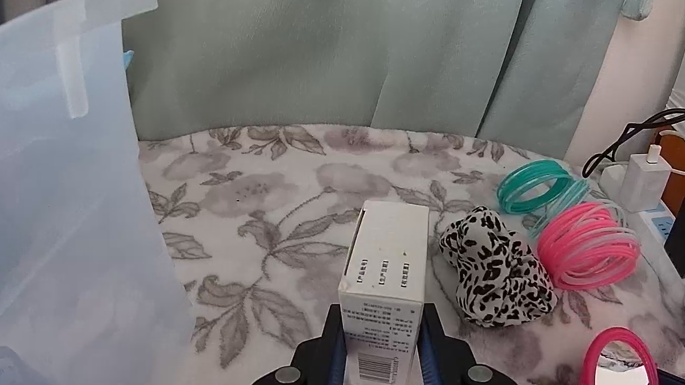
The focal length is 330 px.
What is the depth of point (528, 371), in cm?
14.7
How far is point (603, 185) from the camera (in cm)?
29.9
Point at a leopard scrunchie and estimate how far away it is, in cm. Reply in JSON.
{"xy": [497, 276], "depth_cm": 13.7}
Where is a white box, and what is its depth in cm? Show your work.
Pixel: (384, 284)
Edge pixels: (339, 288), (423, 302)
Span in pixels = √((423 - 339)² + (302 - 288)²) = 85 px
Physical span ≈ 2.4 cm
Distance from the camera = focal length · physical span / span in pixels = 330 · 2.4 / 85 = 9.3 cm
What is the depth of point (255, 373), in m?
0.137
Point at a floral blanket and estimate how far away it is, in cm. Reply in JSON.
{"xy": [274, 205], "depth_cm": 22.9}
